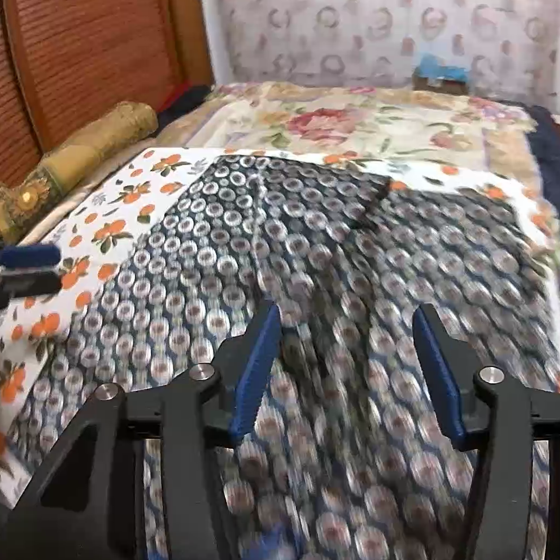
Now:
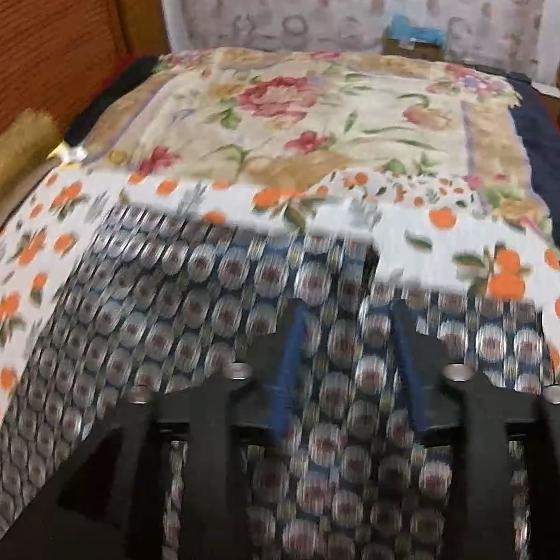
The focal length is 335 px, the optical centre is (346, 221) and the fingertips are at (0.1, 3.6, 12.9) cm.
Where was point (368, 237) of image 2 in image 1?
[402, 178]
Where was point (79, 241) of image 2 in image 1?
[185, 185]
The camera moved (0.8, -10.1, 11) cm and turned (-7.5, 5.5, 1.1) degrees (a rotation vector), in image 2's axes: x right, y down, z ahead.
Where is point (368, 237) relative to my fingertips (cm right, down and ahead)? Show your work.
Match in image 1: (402, 178)
Lens distortion: small
With the camera's turn undone = (402, 178) rotated by (7.5, -5.5, -1.1) degrees = (369, 132)
Parallax in y = 132 - 237 = -105 px
Pixels from centre = 132 - 221 = -89 px
Depth = (focal length * move down - pixels from centre * move ahead) / parallax = (335 * (-10.1) - (-89) * 11) / (-105) = (-3383.5 - (-979)) / (-105) = -2404.5 / (-105) = 22.9 cm
Right of the camera = (x - centre x) * depth / focal length = (368 - 346) * 22.9 / 335 = 1.5 cm
Down from the camera = (y - centre y) * depth / focal length = (237 - 221) * 22.9 / 335 = 1.1 cm
Offset = (right, down, depth) - fingertips = (1.5, 1.1, 22.9) - (0.1, 3.6, 12.9) = (1.4, -2.5, 10.0) cm
Between the fingers? no
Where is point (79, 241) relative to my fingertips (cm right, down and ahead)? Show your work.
Match in image 1: (185, 185)
Lens distortion: too large to triangulate
Estimated depth ~ 22.0 cm
Right of the camera ~ -23.1 cm
Down from the camera ~ 1.8 cm
Offset = (right, down, depth) - fingertips = (-23.1, 1.8, 22.0) - (0.1, 3.6, 12.9) = (-23.2, -1.8, 9.1) cm
Between the fingers? no
